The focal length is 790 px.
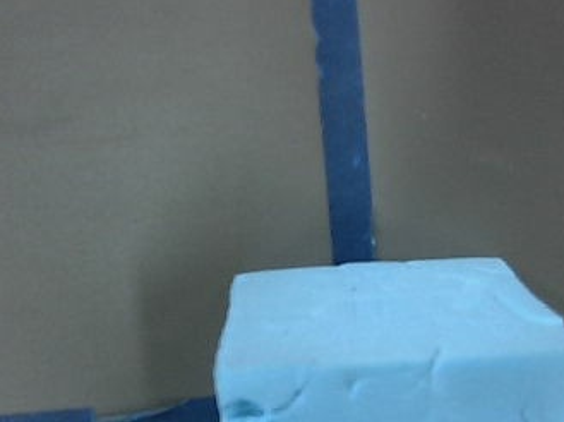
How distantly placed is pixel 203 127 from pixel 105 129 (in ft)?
0.069

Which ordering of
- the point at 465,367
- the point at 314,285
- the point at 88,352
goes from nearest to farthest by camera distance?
the point at 465,367 → the point at 314,285 → the point at 88,352

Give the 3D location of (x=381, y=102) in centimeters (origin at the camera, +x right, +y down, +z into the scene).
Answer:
(2.2, -2.4, 17.3)

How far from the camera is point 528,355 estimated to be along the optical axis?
0.121 meters

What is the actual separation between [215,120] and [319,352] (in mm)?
66

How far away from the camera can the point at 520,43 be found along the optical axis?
0.170 meters

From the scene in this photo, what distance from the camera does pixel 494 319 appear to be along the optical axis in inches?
5.40

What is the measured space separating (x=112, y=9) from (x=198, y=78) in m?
0.023

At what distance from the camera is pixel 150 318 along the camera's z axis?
0.183 metres

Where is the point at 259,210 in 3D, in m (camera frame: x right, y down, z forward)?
(-0.005, 0.000, 0.178)

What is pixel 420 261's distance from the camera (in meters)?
0.177

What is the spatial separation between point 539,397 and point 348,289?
0.049 m

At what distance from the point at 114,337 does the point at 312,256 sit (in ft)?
0.162

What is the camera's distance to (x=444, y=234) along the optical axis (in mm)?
178

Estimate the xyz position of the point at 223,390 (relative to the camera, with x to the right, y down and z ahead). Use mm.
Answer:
(-9, 28, 123)

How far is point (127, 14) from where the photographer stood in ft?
0.560

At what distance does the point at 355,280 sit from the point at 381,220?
0.018m

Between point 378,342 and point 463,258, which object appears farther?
point 463,258

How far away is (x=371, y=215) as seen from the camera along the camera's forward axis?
178 millimetres

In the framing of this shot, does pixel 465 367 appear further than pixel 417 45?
No

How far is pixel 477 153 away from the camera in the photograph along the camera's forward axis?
0.573ft

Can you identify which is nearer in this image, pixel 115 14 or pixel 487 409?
pixel 487 409

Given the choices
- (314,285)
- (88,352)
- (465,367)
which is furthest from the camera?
(88,352)
